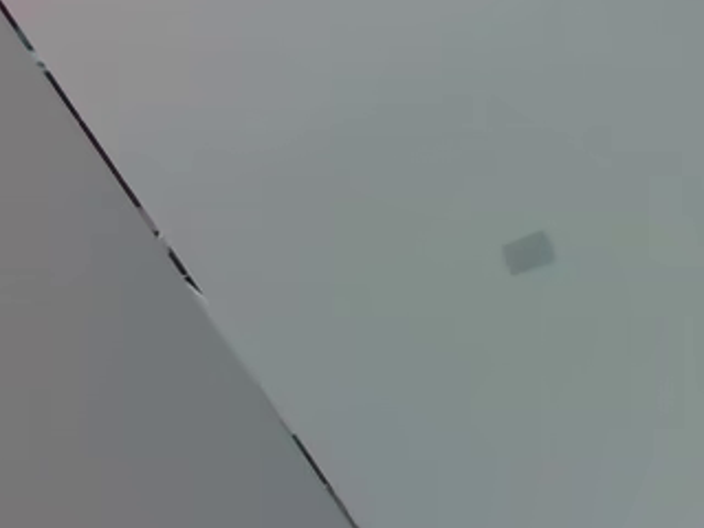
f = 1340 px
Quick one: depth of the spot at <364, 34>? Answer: The camera is 826 mm from the spot at <364, 34>.
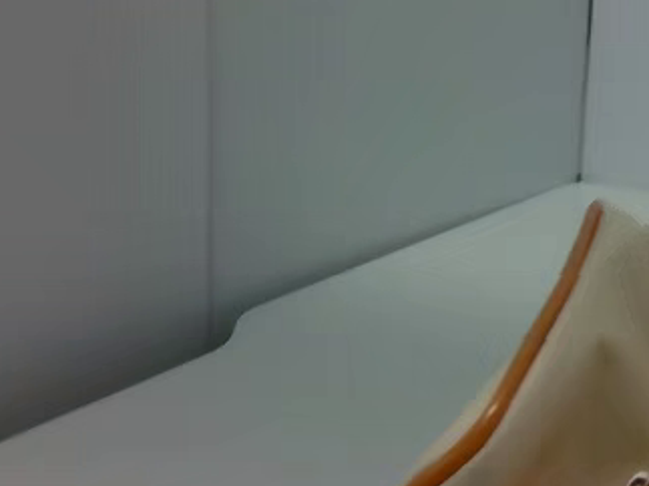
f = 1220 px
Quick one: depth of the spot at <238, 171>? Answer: The camera is 594 mm from the spot at <238, 171>.
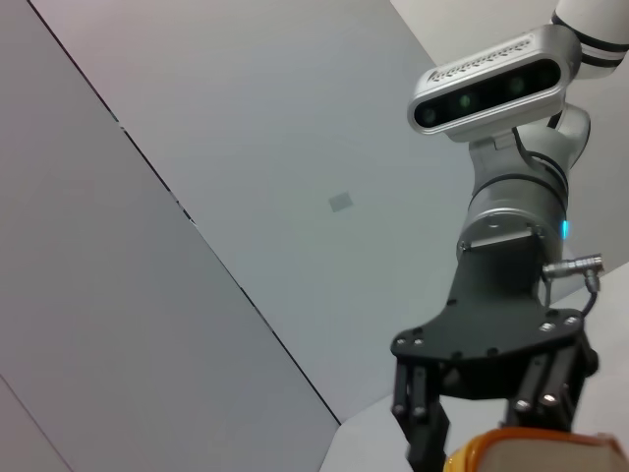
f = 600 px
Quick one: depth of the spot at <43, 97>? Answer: The camera is 770 mm from the spot at <43, 97>.
